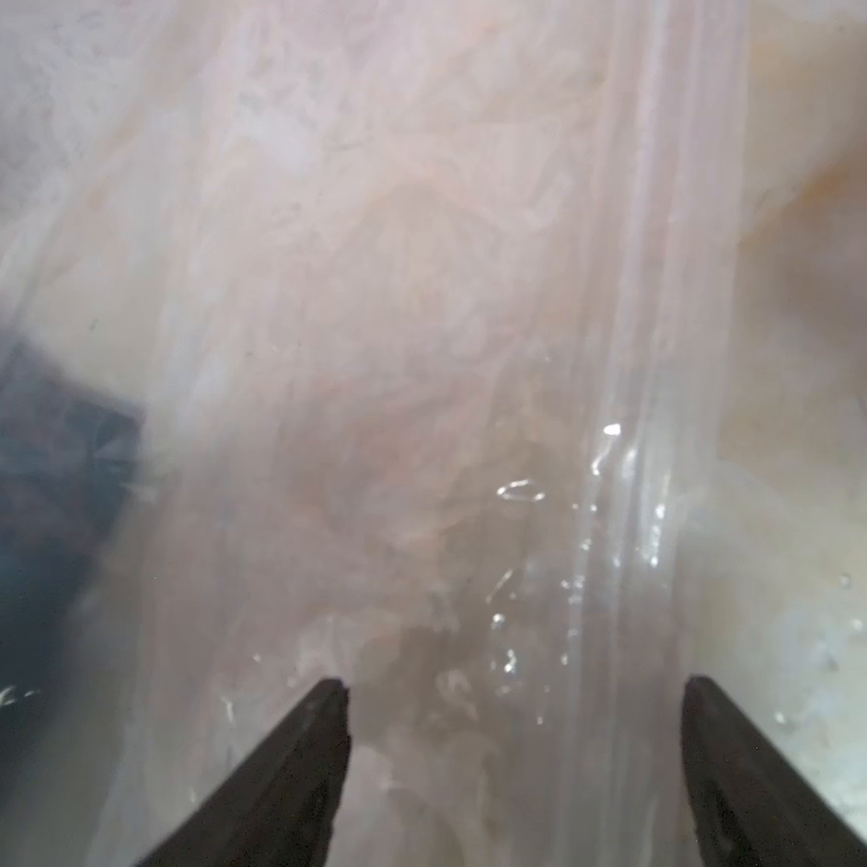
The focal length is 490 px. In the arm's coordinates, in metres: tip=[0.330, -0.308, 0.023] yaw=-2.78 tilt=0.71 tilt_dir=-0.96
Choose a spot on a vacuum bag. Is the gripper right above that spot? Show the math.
Vacuum bag: pixel (410, 300)
Where the gripper would land: (518, 687)
Offset right in the picture ~ -0.028 m
Offset up in the picture ~ 0.088 m
Picture right, in the arm's axes = (cos(yaw), sin(yaw)) = (cos(-2.78), sin(-2.78)) = (-0.935, -0.354)
Picture up, in the arm's axes = (-sin(yaw), cos(yaw)) = (0.354, -0.935)
Move = offset right * picture right + offset up * picture up = -0.028 * (-0.935, -0.354) + 0.088 * (0.354, -0.935) = (0.057, -0.072) m
Goal = tip + move = (0.330, -0.308) + (0.057, -0.072) = (0.387, -0.380) m
Length of the move = sqrt(0.057**2 + (-0.072)**2) = 0.092 m
Lined up (within 0.02 m)? 0.092 >= 0.02, so no
